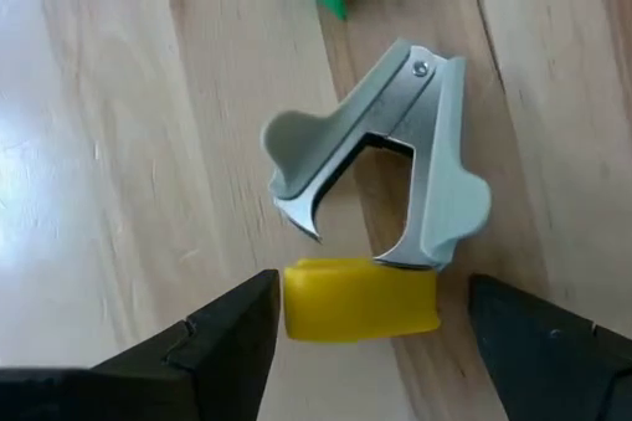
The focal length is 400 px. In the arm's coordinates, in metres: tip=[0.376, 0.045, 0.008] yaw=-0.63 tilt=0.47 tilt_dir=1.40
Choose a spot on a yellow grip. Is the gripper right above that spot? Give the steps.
Yellow grip: at (355, 299)
Going straight down, the gripper lands at: (377, 297)
Error right in the picture ≈ -0.003 m
Error up in the picture ≈ 0.002 m
Picture right, in the arm's axes = (cos(yaw), sin(yaw)) = (cos(-0.63), sin(-0.63)) = (0.808, -0.589)
Picture up, in the arm's axes = (-sin(yaw), cos(yaw)) = (0.589, 0.808)
Move = error right * picture right + error up * picture up = -0.003 * (0.808, -0.589) + 0.002 * (0.589, 0.808) = (-0.001, 0.003) m
Goal = tip + move = (0.376, 0.045) + (-0.001, 0.003) = (0.375, 0.048) m
Distance to move = sqrt((-0.001)^2 + 0.003^2) = 0.003 m
Lined up (within 0.02 m)? 0.003 < 0.02, so yes
